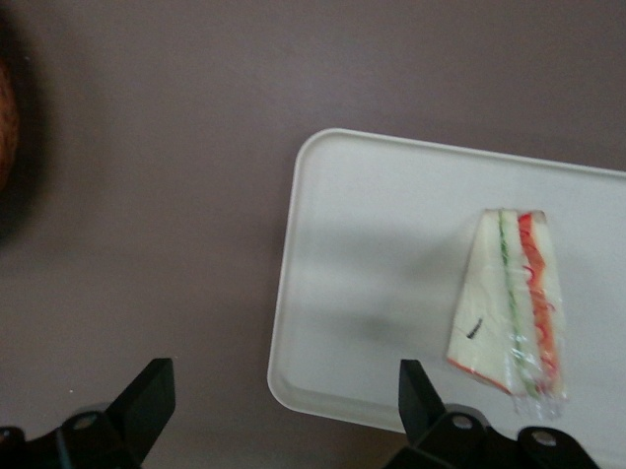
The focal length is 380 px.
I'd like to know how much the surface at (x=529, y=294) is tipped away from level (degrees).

33

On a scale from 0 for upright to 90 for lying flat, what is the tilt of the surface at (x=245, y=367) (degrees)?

90

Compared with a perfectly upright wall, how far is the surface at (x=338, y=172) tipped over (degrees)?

89

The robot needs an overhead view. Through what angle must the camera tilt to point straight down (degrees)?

14

